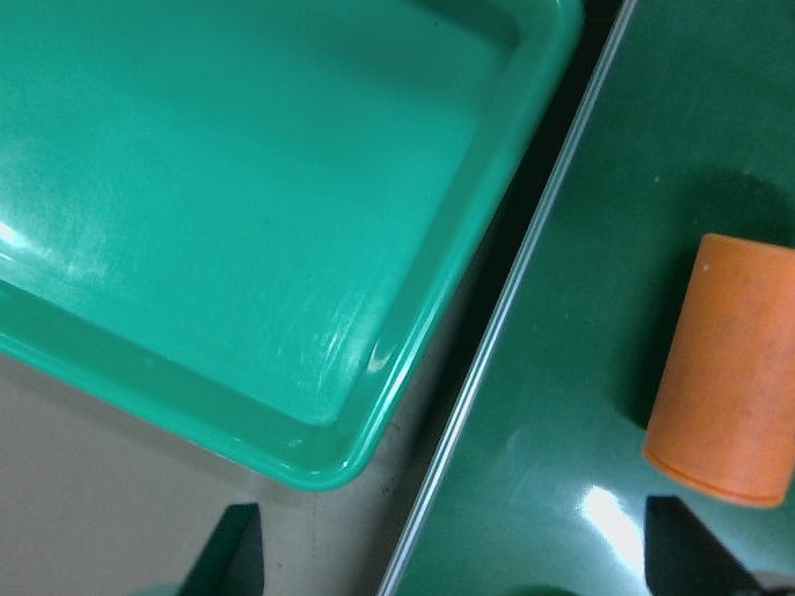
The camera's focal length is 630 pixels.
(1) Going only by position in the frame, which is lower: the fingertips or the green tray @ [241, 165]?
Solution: the fingertips
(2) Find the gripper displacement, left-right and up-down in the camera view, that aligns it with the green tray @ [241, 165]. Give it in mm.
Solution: 85 mm left, 98 mm up
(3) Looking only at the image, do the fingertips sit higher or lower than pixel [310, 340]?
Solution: lower
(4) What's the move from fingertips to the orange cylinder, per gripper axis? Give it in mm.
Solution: 94 mm right, 33 mm up, 36 mm forward
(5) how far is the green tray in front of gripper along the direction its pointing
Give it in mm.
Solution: 137 mm
